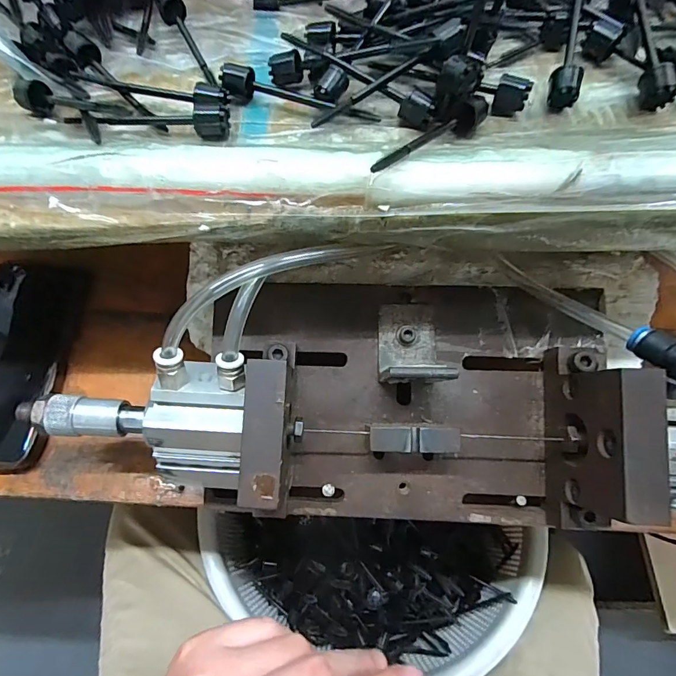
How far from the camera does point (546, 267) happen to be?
0.308 meters

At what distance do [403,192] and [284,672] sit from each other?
213 mm

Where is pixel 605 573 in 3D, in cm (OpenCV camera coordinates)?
(53.5, 47.8, 87.9)

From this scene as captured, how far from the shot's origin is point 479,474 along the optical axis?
26.5cm

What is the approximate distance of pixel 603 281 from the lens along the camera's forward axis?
305mm

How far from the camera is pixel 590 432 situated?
0.227 metres

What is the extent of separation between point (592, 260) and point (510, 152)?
0.454 ft

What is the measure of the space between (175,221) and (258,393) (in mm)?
92

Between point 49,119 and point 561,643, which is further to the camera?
point 561,643

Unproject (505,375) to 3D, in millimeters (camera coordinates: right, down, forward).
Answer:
(103, 24, 276)

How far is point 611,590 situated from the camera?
0.869m

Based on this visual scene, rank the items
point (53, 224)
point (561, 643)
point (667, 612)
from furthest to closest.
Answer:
1. point (667, 612)
2. point (561, 643)
3. point (53, 224)

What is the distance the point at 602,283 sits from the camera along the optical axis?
305mm

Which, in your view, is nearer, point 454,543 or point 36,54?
point 36,54

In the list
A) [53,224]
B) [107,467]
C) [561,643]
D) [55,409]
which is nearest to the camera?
[53,224]

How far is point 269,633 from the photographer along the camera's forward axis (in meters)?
0.187

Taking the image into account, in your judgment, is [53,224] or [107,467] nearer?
[53,224]

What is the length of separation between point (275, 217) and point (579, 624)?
0.495 metres

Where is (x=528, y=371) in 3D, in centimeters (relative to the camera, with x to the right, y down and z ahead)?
(11.7, 2.2, 27.8)

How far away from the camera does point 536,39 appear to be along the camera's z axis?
0.877ft

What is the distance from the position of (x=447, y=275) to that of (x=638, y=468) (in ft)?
0.509

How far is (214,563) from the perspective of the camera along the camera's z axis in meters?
0.414

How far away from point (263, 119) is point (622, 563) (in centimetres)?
103.6
